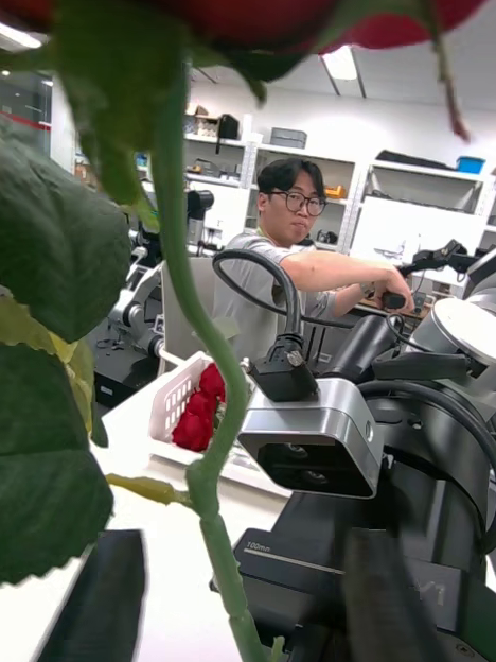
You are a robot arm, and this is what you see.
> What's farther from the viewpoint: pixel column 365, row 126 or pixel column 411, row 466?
Pixel column 365, row 126
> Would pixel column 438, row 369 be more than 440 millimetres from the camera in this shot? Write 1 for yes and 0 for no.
0
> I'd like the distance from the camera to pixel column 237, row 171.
5484 millimetres
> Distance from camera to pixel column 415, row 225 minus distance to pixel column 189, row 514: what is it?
2343 millimetres
